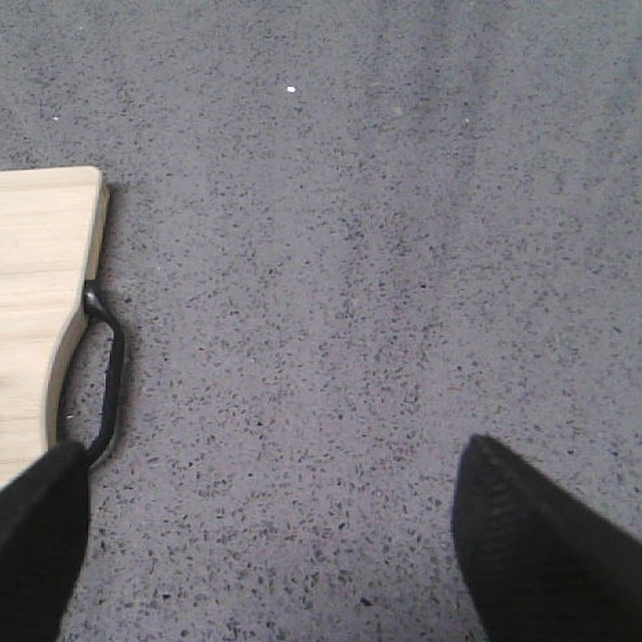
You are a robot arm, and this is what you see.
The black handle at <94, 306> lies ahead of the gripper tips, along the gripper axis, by 191 mm.
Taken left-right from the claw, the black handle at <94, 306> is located 86 mm to the left.
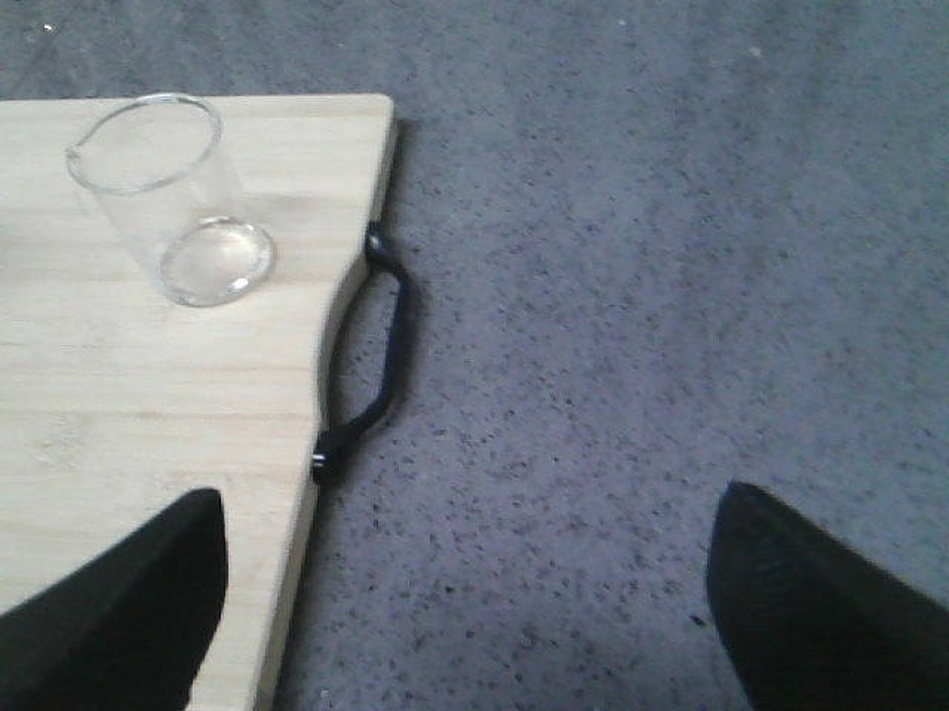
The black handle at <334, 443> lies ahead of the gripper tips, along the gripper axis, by 108 mm.
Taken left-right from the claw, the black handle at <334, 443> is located 46 mm to the left.
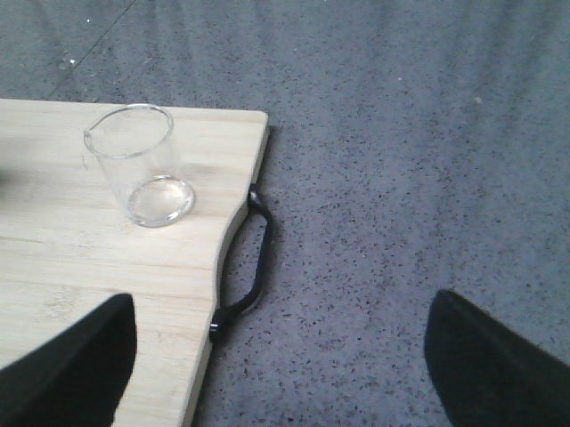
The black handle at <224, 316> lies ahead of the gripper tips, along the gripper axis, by 96 mm.
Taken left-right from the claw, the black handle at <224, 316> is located 33 mm to the left.
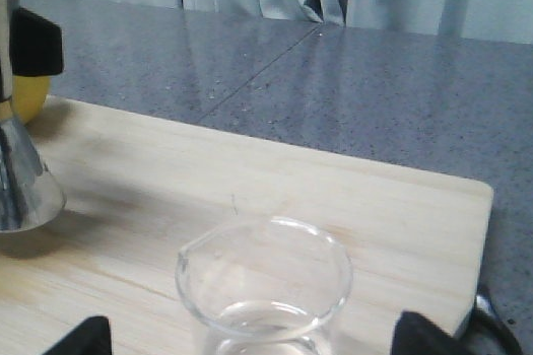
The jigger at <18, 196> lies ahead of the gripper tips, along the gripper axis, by 114 mm.
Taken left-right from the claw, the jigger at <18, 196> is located 106 mm to the left.
